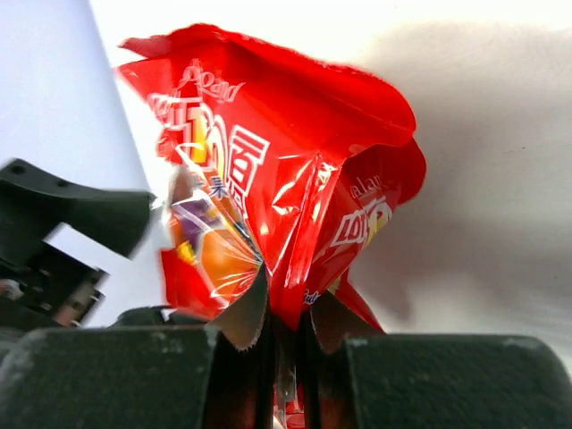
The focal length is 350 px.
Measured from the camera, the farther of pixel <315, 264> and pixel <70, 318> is pixel <70, 318>.
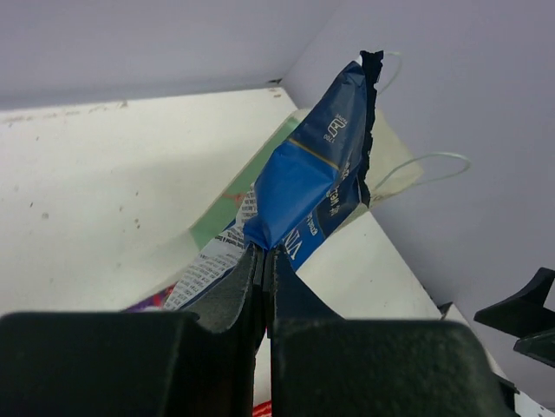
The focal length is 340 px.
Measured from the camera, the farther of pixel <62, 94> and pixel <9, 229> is pixel <62, 94>.
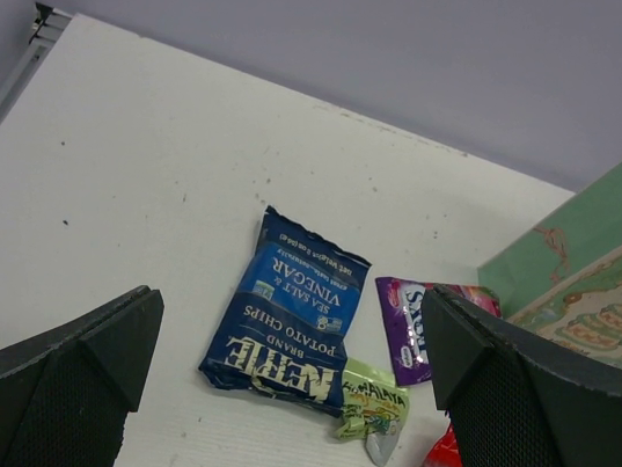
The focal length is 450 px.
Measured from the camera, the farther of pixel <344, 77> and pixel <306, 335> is pixel <344, 77>.
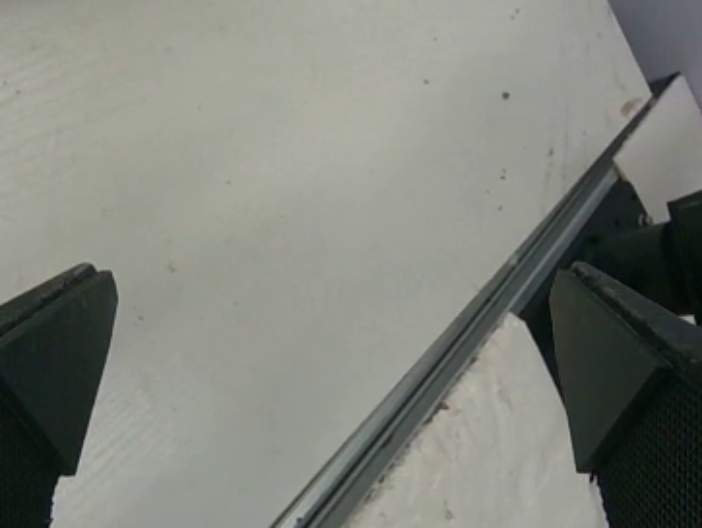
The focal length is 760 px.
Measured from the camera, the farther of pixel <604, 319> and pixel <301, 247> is pixel <301, 247>.
